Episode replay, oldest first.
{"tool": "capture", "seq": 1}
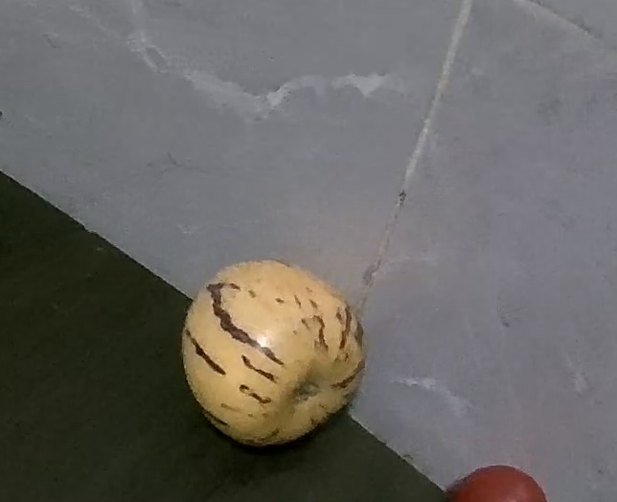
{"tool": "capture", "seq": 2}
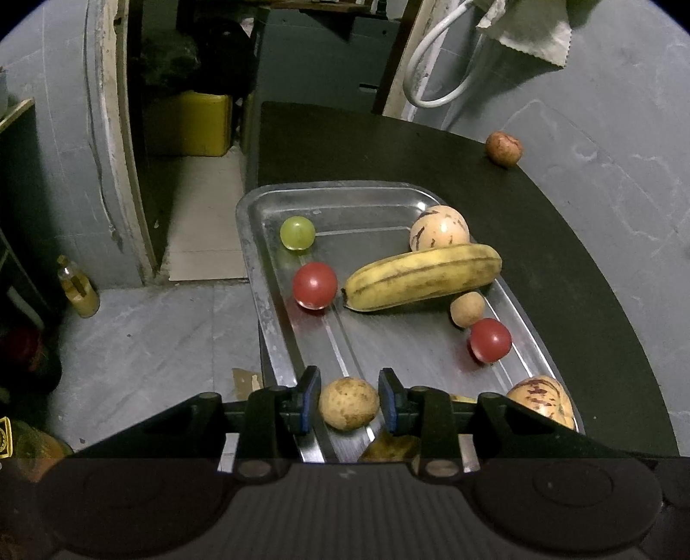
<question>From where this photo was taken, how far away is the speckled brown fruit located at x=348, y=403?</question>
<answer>145 mm</answer>
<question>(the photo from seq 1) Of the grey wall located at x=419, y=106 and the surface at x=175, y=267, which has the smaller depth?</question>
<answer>the grey wall located at x=419, y=106</answer>
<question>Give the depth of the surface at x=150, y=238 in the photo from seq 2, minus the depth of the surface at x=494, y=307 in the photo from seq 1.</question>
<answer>716 mm</answer>
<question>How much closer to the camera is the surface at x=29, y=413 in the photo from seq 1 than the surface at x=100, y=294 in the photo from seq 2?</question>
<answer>724 mm</answer>
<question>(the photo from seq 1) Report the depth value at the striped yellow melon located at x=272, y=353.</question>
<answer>184 mm</answer>
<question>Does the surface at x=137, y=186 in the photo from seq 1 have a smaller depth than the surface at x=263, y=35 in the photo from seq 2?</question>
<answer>yes</answer>
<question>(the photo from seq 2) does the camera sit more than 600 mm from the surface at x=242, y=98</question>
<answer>yes</answer>
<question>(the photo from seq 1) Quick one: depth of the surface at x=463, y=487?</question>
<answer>201 mm</answer>
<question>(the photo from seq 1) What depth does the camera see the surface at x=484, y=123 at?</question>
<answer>172 mm</answer>
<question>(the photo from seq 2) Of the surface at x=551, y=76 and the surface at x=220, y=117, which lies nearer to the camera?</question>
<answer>the surface at x=551, y=76</answer>
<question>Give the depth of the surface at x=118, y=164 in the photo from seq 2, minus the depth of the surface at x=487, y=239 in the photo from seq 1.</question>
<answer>441 mm</answer>
